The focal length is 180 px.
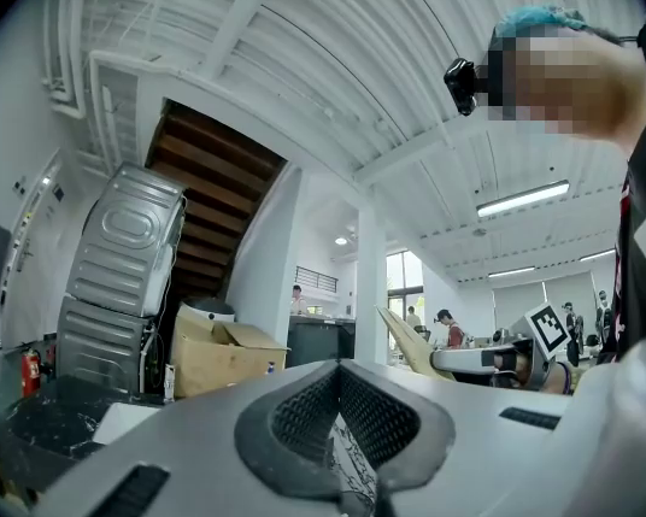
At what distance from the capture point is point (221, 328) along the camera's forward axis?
1160 mm

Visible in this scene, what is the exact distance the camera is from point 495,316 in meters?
4.07

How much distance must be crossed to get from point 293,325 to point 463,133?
2.12m

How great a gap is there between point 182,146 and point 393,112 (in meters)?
1.89

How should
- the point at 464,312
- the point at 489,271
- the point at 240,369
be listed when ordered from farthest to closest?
the point at 464,312, the point at 489,271, the point at 240,369

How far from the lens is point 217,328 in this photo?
114.9cm

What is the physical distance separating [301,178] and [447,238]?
8.481 feet

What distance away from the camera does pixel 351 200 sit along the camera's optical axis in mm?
2028

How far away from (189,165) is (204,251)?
104.7 centimetres

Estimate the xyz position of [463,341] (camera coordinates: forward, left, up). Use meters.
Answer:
(1.942, -1.929, -1.116)

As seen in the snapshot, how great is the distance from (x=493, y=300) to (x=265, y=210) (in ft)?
21.44

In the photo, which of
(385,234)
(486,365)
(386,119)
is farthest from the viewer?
(385,234)

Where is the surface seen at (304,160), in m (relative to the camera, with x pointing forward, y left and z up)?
(1.581, 0.176, 0.898)

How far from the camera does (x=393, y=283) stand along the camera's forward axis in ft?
16.88

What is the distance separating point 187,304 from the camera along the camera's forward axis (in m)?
1.39

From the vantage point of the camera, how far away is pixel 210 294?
95.84 inches

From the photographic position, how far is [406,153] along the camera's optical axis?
148.1cm

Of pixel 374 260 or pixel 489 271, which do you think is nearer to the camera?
pixel 374 260

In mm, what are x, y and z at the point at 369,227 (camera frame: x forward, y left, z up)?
(1963, -509, 351)

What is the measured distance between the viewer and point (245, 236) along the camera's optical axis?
7.917 ft

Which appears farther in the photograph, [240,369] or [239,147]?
[239,147]

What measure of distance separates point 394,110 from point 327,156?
0.72 m
